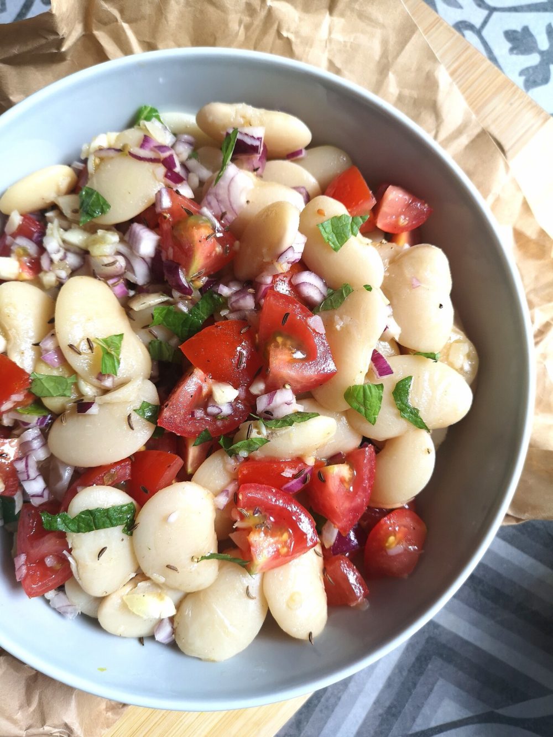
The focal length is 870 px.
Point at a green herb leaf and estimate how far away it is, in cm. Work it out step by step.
Position in the image: (92, 519)
Opposite edges: (42, 523), (134, 516)
Apparent span = √((134 - 42)² + (523 - 516)²) = 92 px
Real span ≈ 2.6 cm
Distance = focal length × real span / apparent span = 870 × 2.6 / 92 = 24.6 cm
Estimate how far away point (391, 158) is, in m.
0.279
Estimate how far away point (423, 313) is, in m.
0.256
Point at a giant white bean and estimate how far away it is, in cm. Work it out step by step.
Position in the image: (350, 343)
Opposite edges: (329, 409), (368, 291)
Apparent span = √((368 - 329)² + (409 - 291)²) = 124 px
Real span ≈ 3.5 cm
Distance = focal length × real span / apparent span = 870 × 3.5 / 124 = 24.6 cm
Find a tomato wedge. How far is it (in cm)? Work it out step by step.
Position in the image: (293, 345)
Opposite edges: (270, 289), (311, 388)
Apparent span = √((311 - 270)² + (388 - 289)²) = 107 px
Real span ≈ 3.0 cm
Distance = focal length × real span / apparent span = 870 × 3.0 / 107 = 24.4 cm
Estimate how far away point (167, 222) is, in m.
0.254
